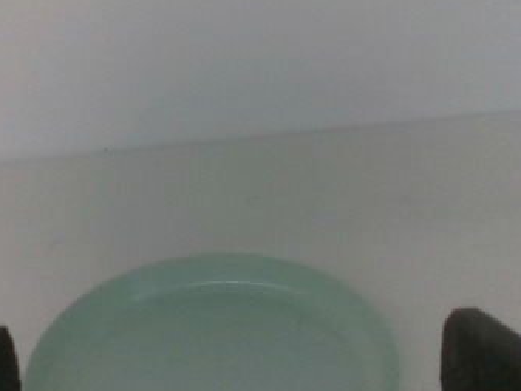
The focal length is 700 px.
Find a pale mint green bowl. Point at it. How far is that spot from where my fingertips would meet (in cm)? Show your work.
Where the fingertips would meet: at (242, 360), depth: about 11.9 cm
Pale mint green bowl: at (215, 363), depth: about 37.4 cm
Ahead = object depth - fingertip depth = 37.4 - 11.9 = 25.5 cm
Right of the fingertips: about -0.7 cm
Down from the fingertips: about 6.3 cm
Total distance = sqrt(ahead^2 + right^2 + down^2) = sqrt(25.5^2 + (-0.7)^2 + 6.3^2) = 26.3 cm
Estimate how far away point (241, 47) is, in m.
0.623
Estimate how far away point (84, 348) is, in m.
0.390
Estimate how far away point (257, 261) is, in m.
0.436
